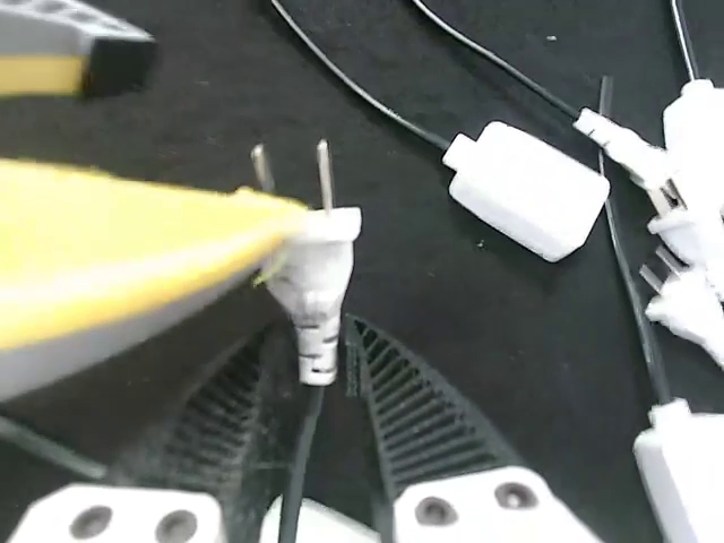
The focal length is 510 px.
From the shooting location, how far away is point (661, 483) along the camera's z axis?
0.172 m

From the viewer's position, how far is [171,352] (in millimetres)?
166

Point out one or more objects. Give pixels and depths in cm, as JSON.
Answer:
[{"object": "two-prong plug", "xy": [318, 242], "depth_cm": 10.6}]

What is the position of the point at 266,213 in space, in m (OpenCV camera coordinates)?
(-0.015, -0.009, 0.088)

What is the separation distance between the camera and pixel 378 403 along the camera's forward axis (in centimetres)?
9.9

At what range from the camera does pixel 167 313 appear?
72 mm

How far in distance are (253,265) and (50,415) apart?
0.375 feet

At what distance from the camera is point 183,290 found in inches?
2.80

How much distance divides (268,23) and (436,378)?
0.154 metres

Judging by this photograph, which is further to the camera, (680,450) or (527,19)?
(527,19)

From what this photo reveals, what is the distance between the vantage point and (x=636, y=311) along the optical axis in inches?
7.52

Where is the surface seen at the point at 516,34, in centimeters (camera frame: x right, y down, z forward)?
(6.5, -9.4, 21.0)

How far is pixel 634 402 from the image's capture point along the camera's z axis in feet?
0.610

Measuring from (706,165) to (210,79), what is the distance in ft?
0.608

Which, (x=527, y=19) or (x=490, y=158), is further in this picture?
(x=527, y=19)

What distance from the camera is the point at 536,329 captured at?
186 millimetres

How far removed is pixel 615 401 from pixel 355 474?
9.7 cm

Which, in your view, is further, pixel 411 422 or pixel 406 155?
pixel 406 155
